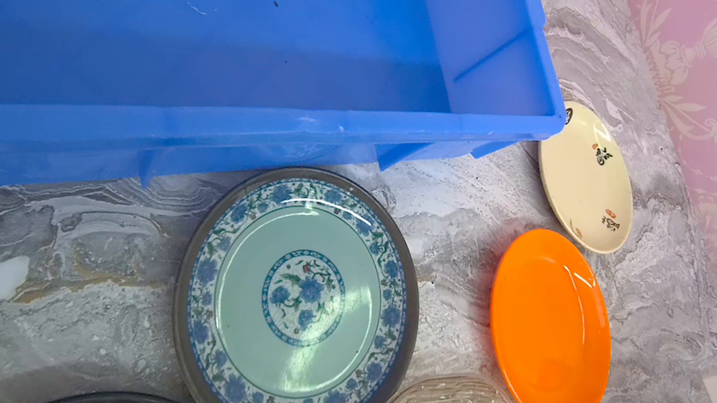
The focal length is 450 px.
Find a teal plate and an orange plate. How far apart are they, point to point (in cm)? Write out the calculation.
Teal plate: pixel (296, 290), depth: about 27.1 cm
Orange plate: pixel (552, 337), depth: about 38.9 cm
Offset in the image plane: about 20.8 cm
Depth offset = 38.9 - 27.1 = 11.8 cm
Distance = sqrt(offset in the image plane^2 + depth offset^2) = sqrt(20.8^2 + 11.8^2) = 23.9 cm
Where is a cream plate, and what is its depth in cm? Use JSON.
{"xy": [583, 164], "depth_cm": 49.2}
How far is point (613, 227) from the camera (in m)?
0.49
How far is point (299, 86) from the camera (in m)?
0.30
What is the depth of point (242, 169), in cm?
26.9
